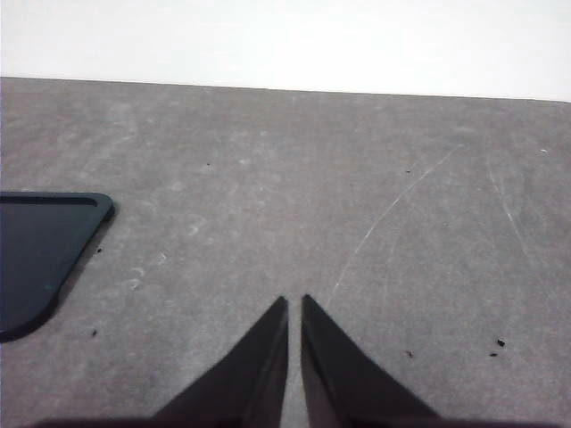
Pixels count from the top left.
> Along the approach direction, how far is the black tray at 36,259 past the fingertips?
~6.5 inches
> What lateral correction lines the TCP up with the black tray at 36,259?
7.5 inches to the left
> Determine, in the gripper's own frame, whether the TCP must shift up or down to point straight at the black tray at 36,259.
down
